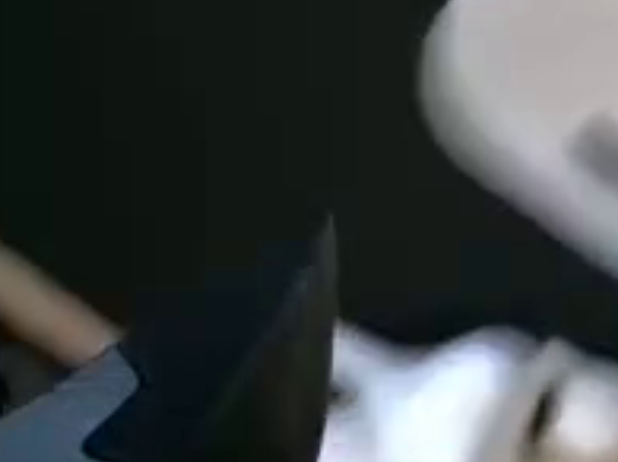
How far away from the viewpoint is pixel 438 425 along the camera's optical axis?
1.107ft

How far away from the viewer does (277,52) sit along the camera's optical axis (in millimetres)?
300

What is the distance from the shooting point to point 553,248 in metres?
0.309

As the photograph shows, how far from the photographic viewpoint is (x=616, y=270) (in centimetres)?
30.7

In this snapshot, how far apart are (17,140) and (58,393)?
29.0cm

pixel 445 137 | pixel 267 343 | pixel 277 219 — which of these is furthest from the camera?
pixel 277 219

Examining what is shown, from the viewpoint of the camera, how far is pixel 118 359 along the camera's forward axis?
77mm

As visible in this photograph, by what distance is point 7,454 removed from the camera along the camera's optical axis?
65 millimetres

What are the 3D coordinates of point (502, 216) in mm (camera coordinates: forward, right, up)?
(309, 58, 4)

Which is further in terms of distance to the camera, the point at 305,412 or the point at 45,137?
the point at 45,137

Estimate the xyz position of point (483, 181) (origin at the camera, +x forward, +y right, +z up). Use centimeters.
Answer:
(30.4, 5.2, 1.5)

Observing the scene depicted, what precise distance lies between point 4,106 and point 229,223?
80mm

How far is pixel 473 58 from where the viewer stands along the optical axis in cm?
26.3

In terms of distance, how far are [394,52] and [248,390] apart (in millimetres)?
224

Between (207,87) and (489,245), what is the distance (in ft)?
0.322

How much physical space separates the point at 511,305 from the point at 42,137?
16.0 centimetres

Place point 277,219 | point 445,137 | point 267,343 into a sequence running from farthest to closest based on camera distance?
point 277,219 > point 445,137 > point 267,343

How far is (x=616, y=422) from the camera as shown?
1.055 ft

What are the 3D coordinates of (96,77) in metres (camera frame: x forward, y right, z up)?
(0.325, -0.064, 0.048)

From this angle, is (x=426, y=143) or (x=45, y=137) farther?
(x=45, y=137)

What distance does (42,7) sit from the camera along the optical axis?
0.316 meters

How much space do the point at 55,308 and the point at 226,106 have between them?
0.387 feet
